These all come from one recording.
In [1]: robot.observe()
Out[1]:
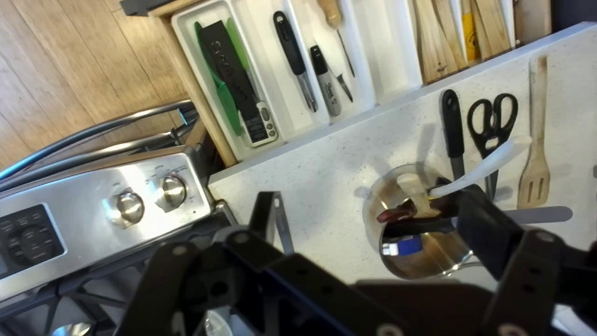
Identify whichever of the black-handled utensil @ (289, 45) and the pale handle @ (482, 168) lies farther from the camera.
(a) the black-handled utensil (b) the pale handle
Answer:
(a)
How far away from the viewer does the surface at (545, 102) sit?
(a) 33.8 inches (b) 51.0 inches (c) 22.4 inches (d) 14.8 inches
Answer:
(c)
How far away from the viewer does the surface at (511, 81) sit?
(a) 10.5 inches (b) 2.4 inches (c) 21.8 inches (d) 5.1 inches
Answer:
(c)
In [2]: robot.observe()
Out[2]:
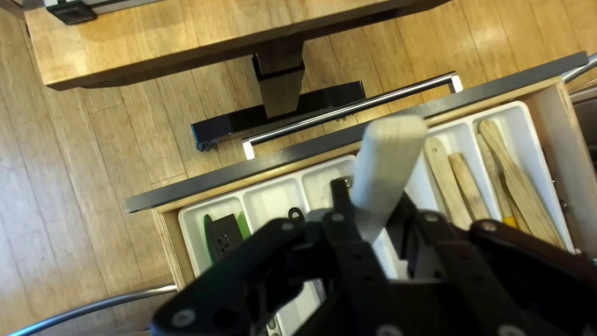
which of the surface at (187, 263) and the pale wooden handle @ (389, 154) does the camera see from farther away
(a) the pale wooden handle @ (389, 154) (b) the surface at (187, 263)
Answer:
(b)
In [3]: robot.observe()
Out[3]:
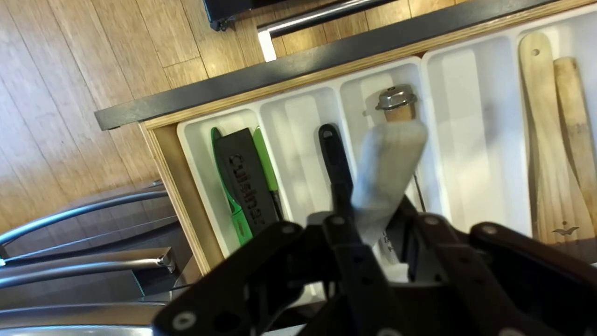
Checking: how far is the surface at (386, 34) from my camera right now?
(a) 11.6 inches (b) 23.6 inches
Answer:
(a)
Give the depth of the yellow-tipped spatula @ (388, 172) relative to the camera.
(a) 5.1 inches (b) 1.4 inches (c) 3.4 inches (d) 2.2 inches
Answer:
(a)
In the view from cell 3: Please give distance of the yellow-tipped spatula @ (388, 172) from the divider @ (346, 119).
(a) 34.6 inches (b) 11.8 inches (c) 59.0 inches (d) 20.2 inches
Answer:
(b)
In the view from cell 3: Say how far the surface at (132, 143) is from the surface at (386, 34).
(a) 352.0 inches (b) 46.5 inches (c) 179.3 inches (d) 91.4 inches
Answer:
(b)
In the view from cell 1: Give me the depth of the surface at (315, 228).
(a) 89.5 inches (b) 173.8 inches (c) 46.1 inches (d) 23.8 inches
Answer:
(d)
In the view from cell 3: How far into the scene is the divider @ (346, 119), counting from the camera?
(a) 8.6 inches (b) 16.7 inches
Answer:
(b)
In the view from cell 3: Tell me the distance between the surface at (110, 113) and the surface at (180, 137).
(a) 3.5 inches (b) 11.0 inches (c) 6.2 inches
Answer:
(a)
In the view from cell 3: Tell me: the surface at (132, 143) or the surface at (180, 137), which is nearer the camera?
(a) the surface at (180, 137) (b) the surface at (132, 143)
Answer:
(a)
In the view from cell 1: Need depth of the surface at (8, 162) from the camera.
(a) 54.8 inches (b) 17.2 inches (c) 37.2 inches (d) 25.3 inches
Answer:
(a)
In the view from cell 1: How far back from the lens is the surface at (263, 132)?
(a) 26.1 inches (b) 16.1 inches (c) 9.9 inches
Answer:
(a)
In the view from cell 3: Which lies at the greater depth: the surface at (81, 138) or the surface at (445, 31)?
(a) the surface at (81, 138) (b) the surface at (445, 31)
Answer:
(a)
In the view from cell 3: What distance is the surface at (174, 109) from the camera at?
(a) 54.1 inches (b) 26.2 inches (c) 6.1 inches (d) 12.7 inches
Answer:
(d)
